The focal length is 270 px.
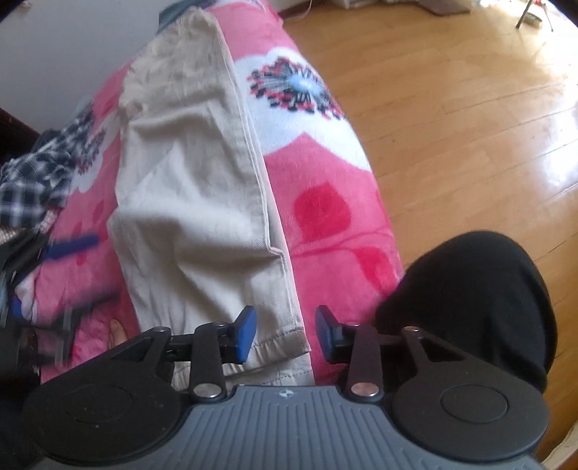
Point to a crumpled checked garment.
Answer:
(40, 174)

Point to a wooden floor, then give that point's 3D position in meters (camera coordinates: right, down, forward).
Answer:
(470,127), at (0.585, -0.374, 0.644)

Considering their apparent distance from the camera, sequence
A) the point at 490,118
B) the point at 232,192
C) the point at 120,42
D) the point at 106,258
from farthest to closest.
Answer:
the point at 120,42 → the point at 490,118 → the point at 106,258 → the point at 232,192

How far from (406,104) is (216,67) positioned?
69.8cm

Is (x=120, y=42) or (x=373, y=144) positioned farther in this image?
(x=120, y=42)

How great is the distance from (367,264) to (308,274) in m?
0.051

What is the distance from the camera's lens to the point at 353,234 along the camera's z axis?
222 millimetres

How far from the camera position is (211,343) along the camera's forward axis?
0.081m

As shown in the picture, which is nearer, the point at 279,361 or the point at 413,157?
the point at 279,361

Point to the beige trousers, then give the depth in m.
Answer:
(192, 203), 0.252 m

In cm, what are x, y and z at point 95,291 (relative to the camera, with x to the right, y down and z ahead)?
(-28.5, 7.0, 32.4)

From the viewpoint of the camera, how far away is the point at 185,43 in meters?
0.433

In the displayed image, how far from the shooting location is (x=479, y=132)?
627mm

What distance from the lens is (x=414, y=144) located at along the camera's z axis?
70.3 cm

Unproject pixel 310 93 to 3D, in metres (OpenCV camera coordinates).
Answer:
(0.029, -0.182, 0.285)

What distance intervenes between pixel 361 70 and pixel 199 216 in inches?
39.26

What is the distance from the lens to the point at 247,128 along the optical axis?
254 millimetres

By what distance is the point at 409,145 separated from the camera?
70.8 cm

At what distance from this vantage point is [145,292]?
9.89 inches

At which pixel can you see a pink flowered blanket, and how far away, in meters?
(325, 203), 0.228 meters

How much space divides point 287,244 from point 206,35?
481 millimetres
